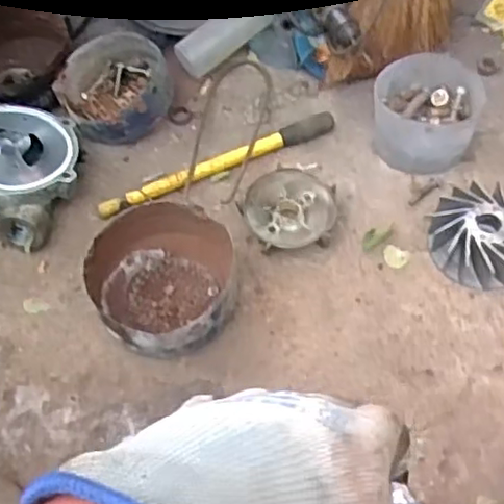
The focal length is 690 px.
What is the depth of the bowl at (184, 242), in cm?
88.1
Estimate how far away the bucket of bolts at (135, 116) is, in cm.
107.9
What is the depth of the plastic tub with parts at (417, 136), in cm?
98.3
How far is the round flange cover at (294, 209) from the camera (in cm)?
95.0
